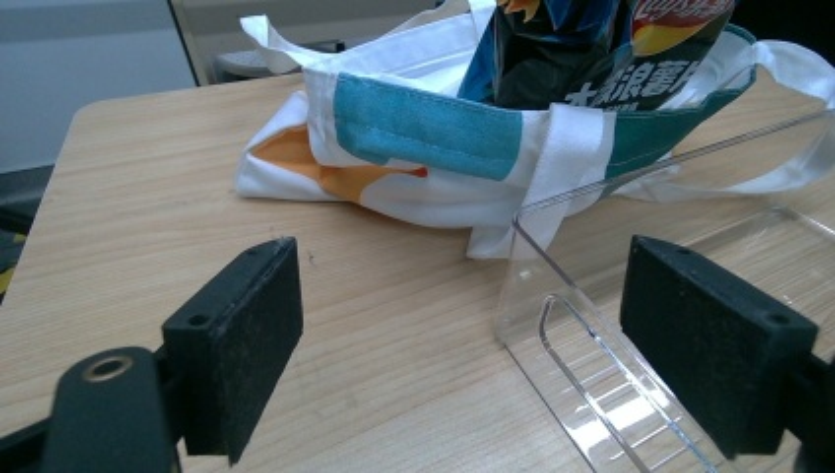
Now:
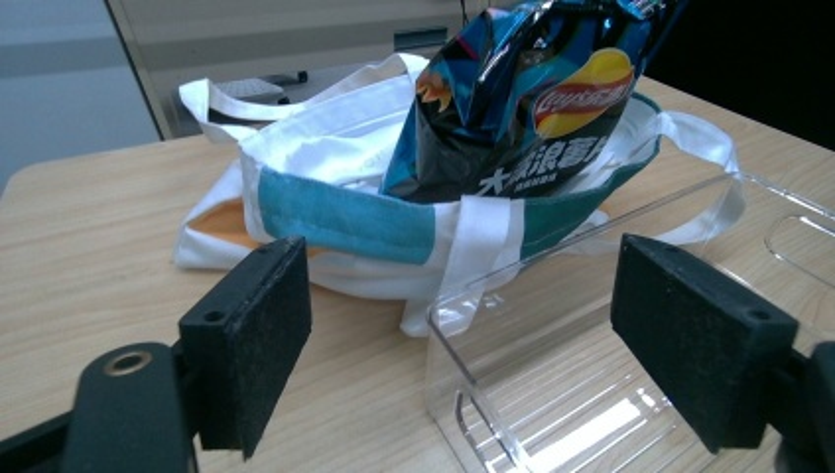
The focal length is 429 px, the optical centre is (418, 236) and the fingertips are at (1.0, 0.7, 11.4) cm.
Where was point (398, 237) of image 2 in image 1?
[481, 146]
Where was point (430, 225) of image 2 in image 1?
[516, 133]
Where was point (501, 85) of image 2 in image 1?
out of view
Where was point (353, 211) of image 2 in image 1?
[435, 117]
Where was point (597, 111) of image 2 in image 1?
[697, 25]
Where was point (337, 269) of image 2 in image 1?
[405, 192]
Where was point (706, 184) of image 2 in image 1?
[803, 121]
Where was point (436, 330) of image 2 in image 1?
[523, 233]
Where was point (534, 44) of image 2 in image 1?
out of view
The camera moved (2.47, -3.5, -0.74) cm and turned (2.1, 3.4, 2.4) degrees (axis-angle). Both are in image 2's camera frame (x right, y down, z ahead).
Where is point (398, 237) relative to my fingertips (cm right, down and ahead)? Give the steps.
Match in image 1: (481, 146)
Lens distortion: small
Corrected for the turn = (481, 146) rotated by (-2.1, -3.4, -2.4) degrees = (451, 161)
Disparity in y = 161 - 237 = -76 px
Pixels from centre = 161 - 236 = -75 px
Depth = (focal length · move down - pixels from centre · move ahead) / disparity = (429 · (-3.5) - (-75) · (-0.74)) / (-76) = (-1501.5 - 55.5) / (-76) = -1557 / (-76) = 20.5 cm
Right of the camera = (x - centre x) · depth / focal length = (398 - 418) · 20.5 / 429 = -1.0 cm
Down from the camera = (y - centre y) · depth / focal length = (237 - 236) · 20.5 / 429 = 0.0 cm
From the fingertips = (right, down, depth) - fingertips = (-1.0, 0.0, 20.5) - (1.0, 0.7, 11.4) = (-2.0, -0.7, 9.1) cm
Would closing now pinch that exact spot? no
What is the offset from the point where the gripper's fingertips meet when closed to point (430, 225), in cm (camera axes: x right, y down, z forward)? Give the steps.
Match in image 1: (516, 133)
Lens distortion: small
Corrected for the turn = (516, 133) rotated by (-2.1, -3.4, -2.4) degrees = (485, 147)
Disparity in y = 147 - 225 = -78 px
Pixels from centre = 147 - 236 = -89 px
Depth = (focal length · move down - pixels from centre · move ahead) / disparity = (429 · (-3.5) - (-89) · (-0.74)) / (-78) = (-1501.5 - 65.86) / (-78) = -1567.36 / (-78) = 20.1 cm
Right of the camera = (x - centre x) · depth / focal length = (430 - 418) · 20.1 / 429 = 0.6 cm
Down from the camera = (y - centre y) · depth / focal length = (225 - 236) · 20.1 / 429 = -0.5 cm
From the fingertips = (right, down, depth) - fingertips = (0.6, -0.5, 20.1) - (1.0, 0.7, 11.4) = (-0.4, -1.2, 8.7) cm
Would closing now pinch that exact spot? no
